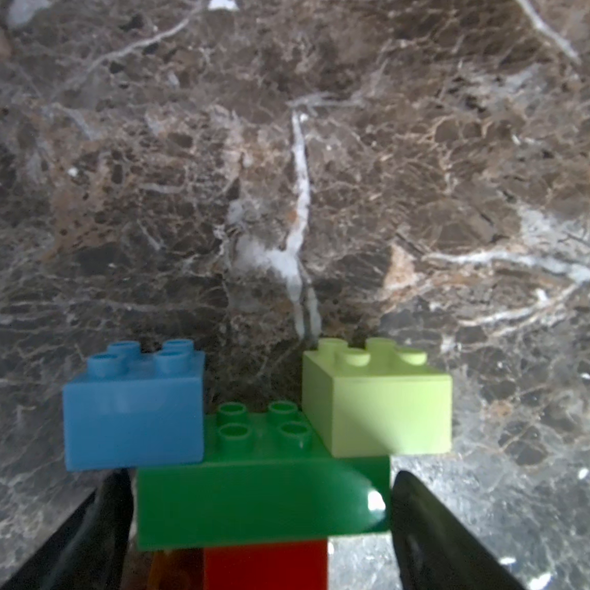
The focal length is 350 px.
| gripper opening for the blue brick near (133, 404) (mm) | 32 |
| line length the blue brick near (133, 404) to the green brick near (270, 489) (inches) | 1.5 |
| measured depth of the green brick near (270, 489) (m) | 0.081 |
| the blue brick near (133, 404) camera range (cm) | 7.9 |
